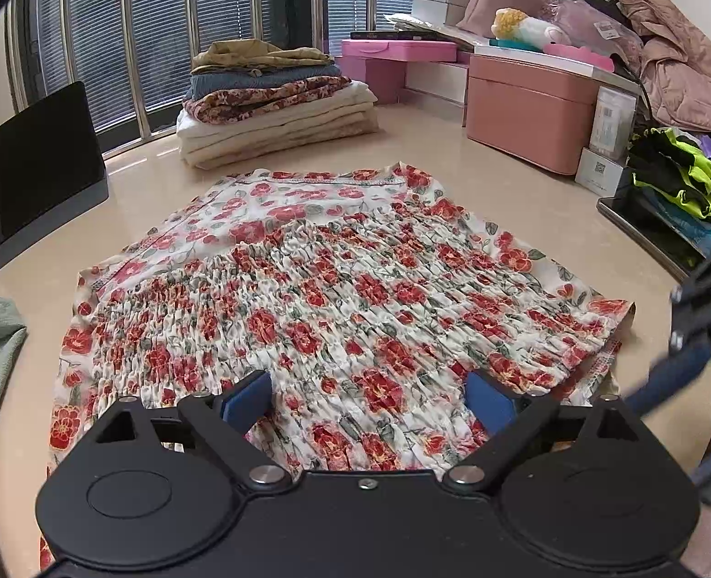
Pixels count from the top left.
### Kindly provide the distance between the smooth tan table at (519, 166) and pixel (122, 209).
Approx. 470 millimetres

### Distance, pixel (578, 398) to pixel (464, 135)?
Approx. 417 millimetres

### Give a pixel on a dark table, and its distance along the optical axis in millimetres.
This image doesn't seem to have a dark table in it.

